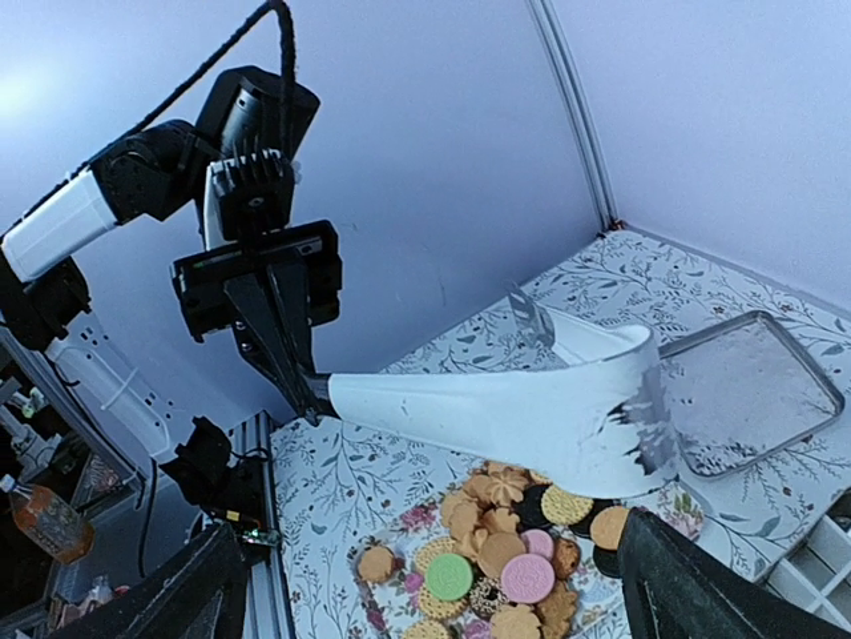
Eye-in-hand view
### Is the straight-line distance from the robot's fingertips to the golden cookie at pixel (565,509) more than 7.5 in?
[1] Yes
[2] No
[1]

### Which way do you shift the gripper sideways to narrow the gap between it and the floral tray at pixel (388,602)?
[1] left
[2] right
[1]

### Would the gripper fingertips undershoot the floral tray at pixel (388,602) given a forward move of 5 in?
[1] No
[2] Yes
[2]

